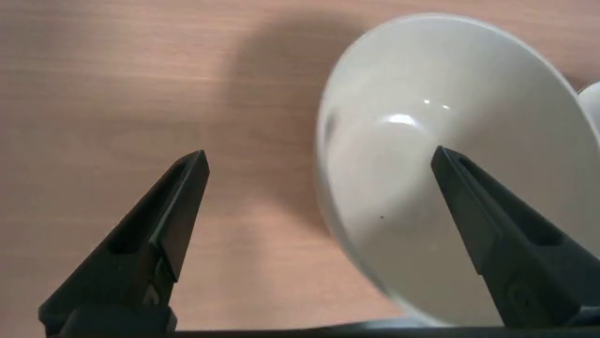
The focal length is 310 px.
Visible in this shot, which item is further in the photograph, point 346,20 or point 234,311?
point 346,20

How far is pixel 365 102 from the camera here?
0.20m

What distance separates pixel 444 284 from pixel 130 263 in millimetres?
153

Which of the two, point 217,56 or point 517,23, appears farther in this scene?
point 517,23

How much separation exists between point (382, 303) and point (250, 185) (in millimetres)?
106

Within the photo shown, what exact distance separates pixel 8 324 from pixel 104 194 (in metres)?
0.07

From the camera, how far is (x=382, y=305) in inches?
7.11

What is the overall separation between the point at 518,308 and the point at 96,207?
0.612ft

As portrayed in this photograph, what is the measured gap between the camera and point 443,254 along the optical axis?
181mm

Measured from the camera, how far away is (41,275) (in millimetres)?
147

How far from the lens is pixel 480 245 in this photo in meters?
0.10

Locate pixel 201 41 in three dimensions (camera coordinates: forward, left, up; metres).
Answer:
(0.203, 0.066, 0.088)

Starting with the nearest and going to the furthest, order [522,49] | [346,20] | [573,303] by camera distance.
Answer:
[573,303] → [522,49] → [346,20]

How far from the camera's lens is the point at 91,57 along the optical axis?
183 millimetres

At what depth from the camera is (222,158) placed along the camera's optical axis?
184 mm

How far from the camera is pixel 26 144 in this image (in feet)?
0.53

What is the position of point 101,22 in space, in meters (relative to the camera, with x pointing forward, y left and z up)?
(0.191, 0.126, 0.096)

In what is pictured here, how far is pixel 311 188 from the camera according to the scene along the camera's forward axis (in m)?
0.19

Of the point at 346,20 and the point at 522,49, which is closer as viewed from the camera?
the point at 522,49

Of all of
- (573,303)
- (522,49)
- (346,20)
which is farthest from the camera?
(346,20)

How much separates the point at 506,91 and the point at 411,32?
0.230ft

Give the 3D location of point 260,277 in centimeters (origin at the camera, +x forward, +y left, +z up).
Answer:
(17.0, 2.2, -5.8)

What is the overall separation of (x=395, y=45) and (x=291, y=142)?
0.08 m
